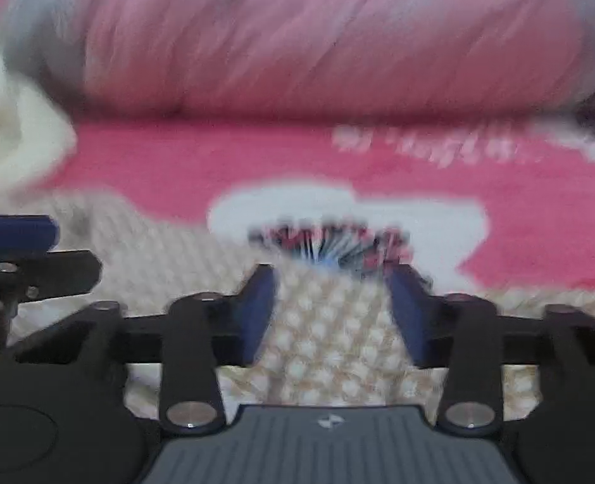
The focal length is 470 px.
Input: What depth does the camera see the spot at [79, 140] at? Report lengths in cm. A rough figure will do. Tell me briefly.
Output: Depth: 46 cm.
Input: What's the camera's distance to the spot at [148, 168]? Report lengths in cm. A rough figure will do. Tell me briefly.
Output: 41 cm, roughly.
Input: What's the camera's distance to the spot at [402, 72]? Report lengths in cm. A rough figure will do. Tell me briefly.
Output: About 38 cm.
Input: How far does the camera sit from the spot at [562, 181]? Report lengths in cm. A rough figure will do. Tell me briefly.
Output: It's roughly 36 cm from the lens.
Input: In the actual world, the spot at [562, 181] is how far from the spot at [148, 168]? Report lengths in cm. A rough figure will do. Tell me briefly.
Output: That's roughly 37 cm.
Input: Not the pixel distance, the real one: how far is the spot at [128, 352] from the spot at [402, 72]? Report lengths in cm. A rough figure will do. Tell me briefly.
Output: About 36 cm apart.
